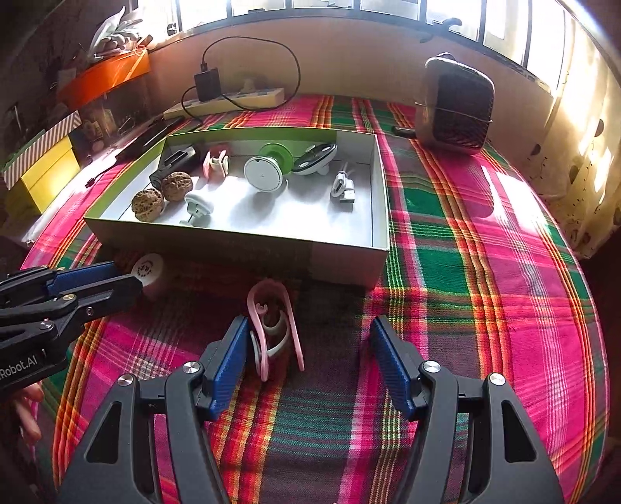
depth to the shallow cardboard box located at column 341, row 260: 123 mm
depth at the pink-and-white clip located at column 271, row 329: 115 mm
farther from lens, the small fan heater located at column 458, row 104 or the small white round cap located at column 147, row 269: the small fan heater
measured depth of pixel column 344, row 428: 92 mm
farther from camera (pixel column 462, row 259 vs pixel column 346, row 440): pixel column 462, row 259
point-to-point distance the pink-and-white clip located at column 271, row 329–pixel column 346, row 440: 67 mm
